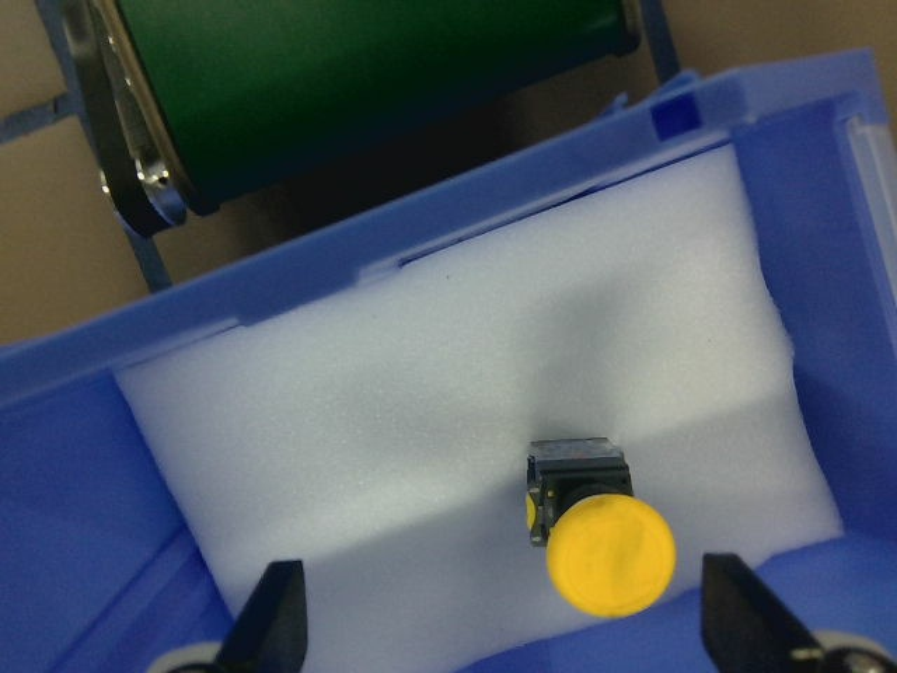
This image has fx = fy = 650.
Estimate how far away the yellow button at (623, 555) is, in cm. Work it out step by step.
Actual size: about 3.8 cm
Endpoints: (547, 555), (674, 555)
Apparent size = 674 - 547 = 127 px
Distance = focal length * actual size / apparent size = 650 * 3.8 / 127 = 19.4 cm
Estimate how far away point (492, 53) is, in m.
0.212
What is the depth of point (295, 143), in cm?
21.6
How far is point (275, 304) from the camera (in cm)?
15.1
